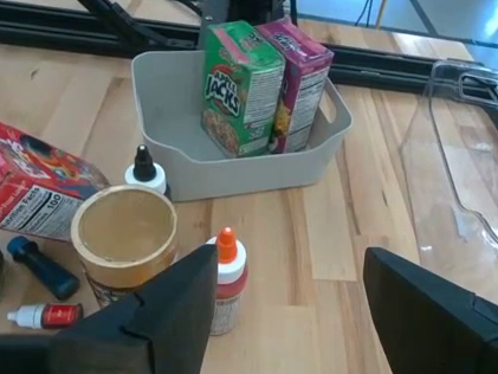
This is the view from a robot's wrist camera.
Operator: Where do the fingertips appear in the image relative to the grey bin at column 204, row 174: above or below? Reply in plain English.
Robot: In the image, the fingertips are below the grey bin at column 204, row 174.
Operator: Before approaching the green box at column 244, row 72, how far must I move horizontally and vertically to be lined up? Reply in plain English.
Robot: I'd say 2.7 cm to the left and 3.7 cm up.
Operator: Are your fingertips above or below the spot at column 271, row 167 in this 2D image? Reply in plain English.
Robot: In the 2D image, the fingertips are below the spot at column 271, row 167.
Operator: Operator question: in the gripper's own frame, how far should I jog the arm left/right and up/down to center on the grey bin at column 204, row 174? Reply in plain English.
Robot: To line the gripper up with the grey bin at column 204, row 174 in its own frame, it should move 6.5 cm to the left and 5.2 cm down.
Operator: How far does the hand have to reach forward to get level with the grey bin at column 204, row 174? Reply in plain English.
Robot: Estimated 24.0 cm.
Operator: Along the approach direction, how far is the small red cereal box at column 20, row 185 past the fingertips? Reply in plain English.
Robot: It's 11.5 cm.
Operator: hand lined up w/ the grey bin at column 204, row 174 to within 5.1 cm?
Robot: no
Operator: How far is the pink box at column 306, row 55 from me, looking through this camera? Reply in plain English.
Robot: Looks like 34.9 cm.
